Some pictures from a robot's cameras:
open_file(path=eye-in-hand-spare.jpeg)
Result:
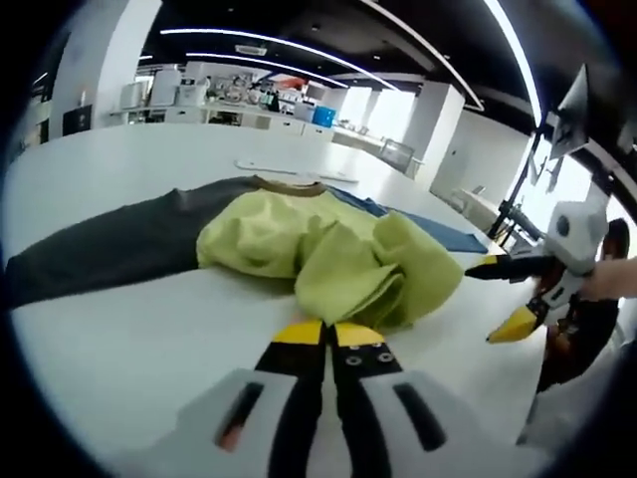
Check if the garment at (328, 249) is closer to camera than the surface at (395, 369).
nope
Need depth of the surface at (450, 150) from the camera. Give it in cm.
409.6
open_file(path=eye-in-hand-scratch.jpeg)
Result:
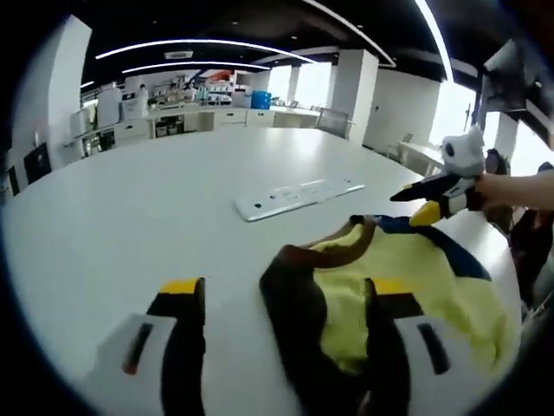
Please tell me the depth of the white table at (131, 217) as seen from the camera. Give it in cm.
20.5
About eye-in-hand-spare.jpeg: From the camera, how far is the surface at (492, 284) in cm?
30.6
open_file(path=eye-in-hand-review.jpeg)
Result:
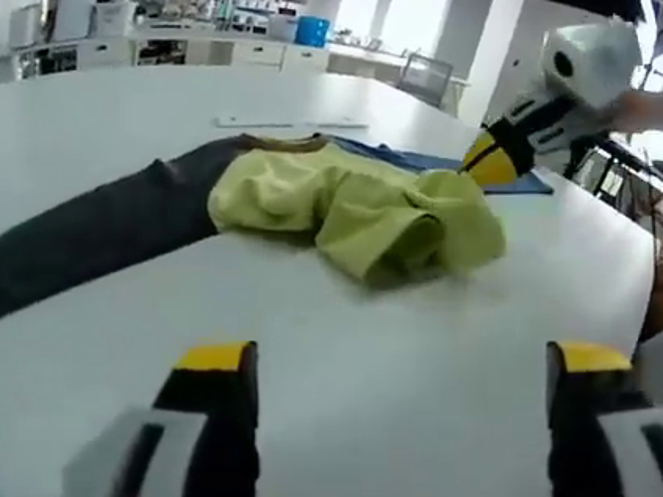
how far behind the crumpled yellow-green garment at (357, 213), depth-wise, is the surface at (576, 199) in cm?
28.3
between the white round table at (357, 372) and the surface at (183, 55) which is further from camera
surface at (183, 55)
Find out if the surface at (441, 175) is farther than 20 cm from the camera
yep
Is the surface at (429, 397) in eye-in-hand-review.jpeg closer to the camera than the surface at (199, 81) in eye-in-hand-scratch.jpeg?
yep
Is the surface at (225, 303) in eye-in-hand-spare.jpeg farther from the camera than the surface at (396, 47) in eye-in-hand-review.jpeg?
nope
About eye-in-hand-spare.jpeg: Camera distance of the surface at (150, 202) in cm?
19.8
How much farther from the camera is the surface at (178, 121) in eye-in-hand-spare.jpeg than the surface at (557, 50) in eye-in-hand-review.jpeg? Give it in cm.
139.8
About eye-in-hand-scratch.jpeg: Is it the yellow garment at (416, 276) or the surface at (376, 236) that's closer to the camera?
yellow garment at (416, 276)
